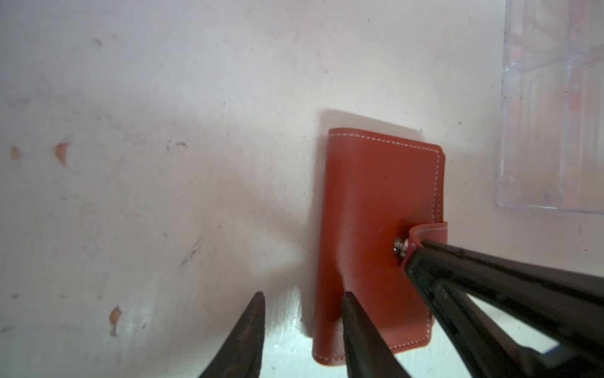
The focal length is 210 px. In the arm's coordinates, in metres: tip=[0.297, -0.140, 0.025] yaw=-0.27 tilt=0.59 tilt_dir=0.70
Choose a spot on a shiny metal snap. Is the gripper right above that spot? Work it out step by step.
Shiny metal snap: at (399, 245)
Where the gripper would land: (293, 291)
Gap right in the picture ≈ 0.056 m
Gap up in the picture ≈ 0.021 m
Picture right, in the arm's axes = (cos(yaw), sin(yaw)) = (cos(-0.27), sin(-0.27)) = (0.964, -0.267)
Picture up, in the arm's axes = (-sin(yaw), cos(yaw)) = (0.267, 0.964)
Move = gap right × picture right + gap up × picture up = 0.056 × (0.964, -0.267) + 0.021 × (0.267, 0.964) = (0.060, 0.005) m
New position = tip + move = (0.297, -0.140) + (0.060, 0.005) = (0.357, -0.135) m
Distance to move = √(0.060² + 0.005²) = 0.060 m
Lined up (within 0.02 m)? 0.060 ≥ 0.02, so no
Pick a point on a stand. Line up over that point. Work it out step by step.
Stand: at (552, 130)
Where the gripper would land: (293, 291)
Gap right in the picture ≈ 0.229 m
Gap up in the picture ≈ 0.095 m
Picture right, in the arm's axes = (cos(yaw), sin(yaw)) = (cos(-0.27), sin(-0.27)) = (0.964, -0.267)
Picture up, in the arm's axes = (-sin(yaw), cos(yaw)) = (0.267, 0.964)
Move = gap right × picture right + gap up × picture up = 0.229 × (0.964, -0.267) + 0.095 × (0.267, 0.964) = (0.246, 0.030) m
New position = tip + move = (0.297, -0.140) + (0.246, 0.030) = (0.543, -0.110) m
Distance to move = √(0.246² + 0.030²) = 0.248 m
Lined up already (within 0.02 m)? 0.248 ≥ 0.02, so no
